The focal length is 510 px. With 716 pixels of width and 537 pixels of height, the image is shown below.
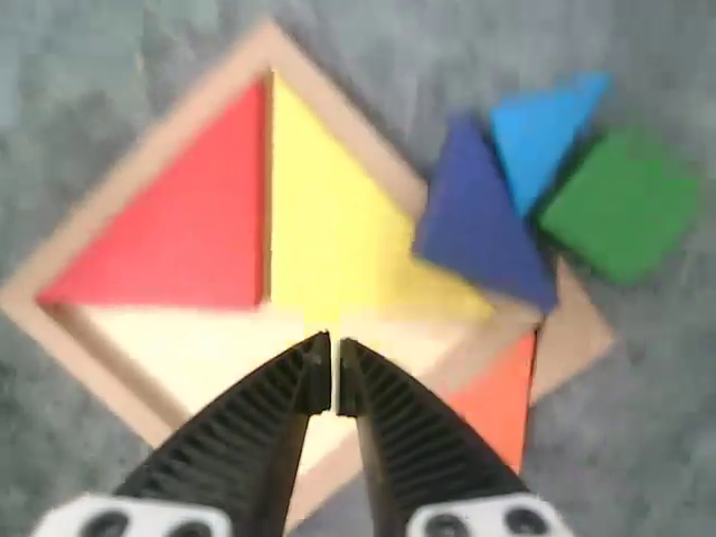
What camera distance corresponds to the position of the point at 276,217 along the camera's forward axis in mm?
154

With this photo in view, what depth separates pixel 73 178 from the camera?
0.163m

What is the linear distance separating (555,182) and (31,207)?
0.164m

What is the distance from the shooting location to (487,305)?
15.6 cm

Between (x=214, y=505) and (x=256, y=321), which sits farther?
(x=256, y=321)

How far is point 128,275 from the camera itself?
6.21 inches

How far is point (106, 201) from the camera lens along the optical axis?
6.13 inches

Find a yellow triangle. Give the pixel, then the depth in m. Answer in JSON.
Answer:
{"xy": [336, 236], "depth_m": 0.154}

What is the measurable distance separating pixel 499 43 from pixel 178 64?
96 millimetres

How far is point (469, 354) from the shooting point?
16.1 cm

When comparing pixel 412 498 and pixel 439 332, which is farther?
pixel 439 332

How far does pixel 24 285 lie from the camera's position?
0.162 m

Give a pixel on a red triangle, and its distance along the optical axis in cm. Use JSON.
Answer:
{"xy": [179, 224], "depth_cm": 15.4}

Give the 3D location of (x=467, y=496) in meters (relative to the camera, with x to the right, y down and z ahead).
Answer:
(0.018, 0.036, 0.080)

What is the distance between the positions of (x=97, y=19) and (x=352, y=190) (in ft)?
0.304

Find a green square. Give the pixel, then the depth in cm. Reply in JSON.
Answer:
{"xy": [622, 200], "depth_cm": 14.6}

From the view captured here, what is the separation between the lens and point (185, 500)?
0.076 m

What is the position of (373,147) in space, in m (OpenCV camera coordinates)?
(0.006, -0.034, 0.150)

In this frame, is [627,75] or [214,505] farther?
[627,75]

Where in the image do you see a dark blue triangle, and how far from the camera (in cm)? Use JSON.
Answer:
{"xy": [481, 224], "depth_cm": 14.7}

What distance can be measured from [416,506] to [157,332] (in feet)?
0.388

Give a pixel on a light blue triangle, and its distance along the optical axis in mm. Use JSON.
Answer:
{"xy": [543, 118], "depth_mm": 143}

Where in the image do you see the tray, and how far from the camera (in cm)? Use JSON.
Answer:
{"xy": [145, 145], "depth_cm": 15.4}
